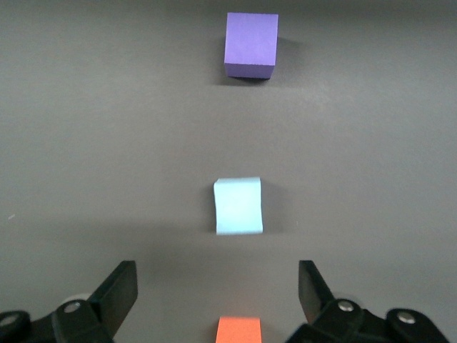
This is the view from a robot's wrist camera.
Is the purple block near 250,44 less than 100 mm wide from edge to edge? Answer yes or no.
yes
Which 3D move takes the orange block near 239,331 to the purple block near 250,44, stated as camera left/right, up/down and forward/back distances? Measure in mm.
right by 11 mm; up by 375 mm; back by 55 mm
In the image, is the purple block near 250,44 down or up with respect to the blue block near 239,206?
up
